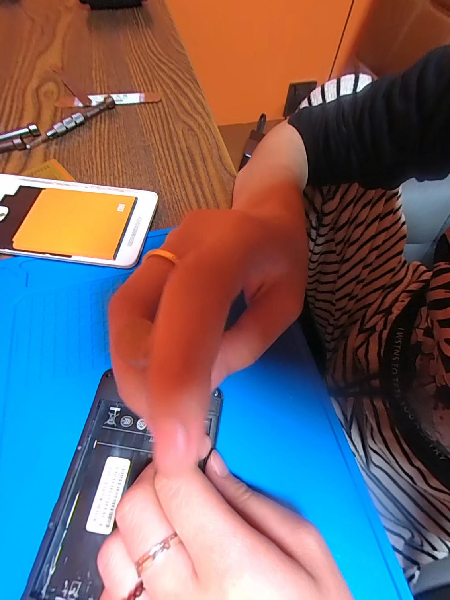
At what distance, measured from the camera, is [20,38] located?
15.16 inches

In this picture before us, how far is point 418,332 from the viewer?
307 mm

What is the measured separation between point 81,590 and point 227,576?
8.3 centimetres

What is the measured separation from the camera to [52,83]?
0.327 m

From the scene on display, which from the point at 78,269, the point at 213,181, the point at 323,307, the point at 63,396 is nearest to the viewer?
the point at 63,396

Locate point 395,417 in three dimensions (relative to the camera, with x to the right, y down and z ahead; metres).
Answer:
(0.196, 0.134, 0.325)

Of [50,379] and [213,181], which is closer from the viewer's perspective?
[50,379]

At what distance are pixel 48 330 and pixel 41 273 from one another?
0.158ft

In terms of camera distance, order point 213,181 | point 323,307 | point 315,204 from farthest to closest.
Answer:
point 323,307 → point 315,204 → point 213,181

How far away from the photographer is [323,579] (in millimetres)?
110

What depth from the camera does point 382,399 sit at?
33.8cm

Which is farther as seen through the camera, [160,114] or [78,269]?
[160,114]

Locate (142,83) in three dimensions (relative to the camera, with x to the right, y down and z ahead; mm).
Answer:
(-102, -270, 329)

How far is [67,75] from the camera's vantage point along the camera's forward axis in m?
0.336

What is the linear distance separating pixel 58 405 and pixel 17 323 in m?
0.065

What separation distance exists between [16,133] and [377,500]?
0.592m

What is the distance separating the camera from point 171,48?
1.227 ft

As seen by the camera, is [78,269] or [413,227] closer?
[78,269]

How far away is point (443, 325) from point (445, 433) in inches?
4.10

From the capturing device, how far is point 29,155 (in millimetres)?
268

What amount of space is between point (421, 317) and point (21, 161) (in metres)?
0.447

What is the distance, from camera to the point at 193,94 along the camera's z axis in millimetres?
322

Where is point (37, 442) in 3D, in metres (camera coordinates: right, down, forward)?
(-0.106, 0.080, 0.162)
